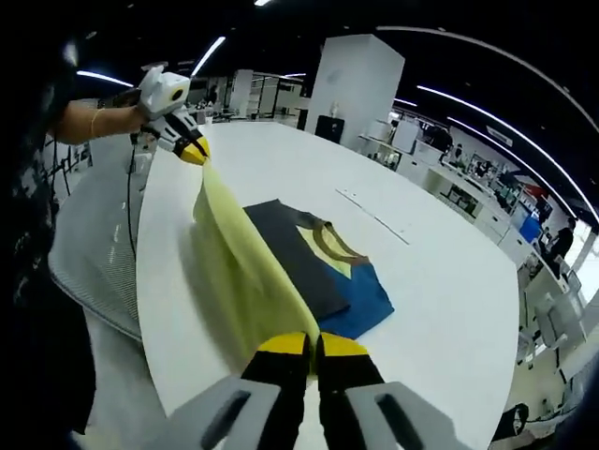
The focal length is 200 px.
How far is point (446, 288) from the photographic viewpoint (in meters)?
0.357

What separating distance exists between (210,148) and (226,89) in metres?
5.914

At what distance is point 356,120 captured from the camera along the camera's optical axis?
2440 mm

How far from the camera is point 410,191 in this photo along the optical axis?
802 mm

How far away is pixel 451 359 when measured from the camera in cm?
22.2

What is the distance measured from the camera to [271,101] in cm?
505.3

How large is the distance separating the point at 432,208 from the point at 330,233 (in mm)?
585

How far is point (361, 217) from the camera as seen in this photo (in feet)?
1.650

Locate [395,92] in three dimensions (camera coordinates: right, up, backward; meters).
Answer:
(1.454, 2.514, -2.389)

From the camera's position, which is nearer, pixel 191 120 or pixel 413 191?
pixel 191 120

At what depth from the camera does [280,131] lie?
1321 millimetres

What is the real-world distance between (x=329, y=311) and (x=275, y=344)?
0.182 m

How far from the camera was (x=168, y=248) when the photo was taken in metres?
0.291

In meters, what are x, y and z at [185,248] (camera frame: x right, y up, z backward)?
(-0.218, -0.013, -0.301)

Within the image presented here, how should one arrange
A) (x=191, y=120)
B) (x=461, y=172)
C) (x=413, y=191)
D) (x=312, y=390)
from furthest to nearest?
(x=461, y=172), (x=413, y=191), (x=191, y=120), (x=312, y=390)

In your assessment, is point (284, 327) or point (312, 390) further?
point (312, 390)

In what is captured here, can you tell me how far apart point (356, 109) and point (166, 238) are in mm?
2951

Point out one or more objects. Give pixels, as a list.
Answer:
- garment (281,254)
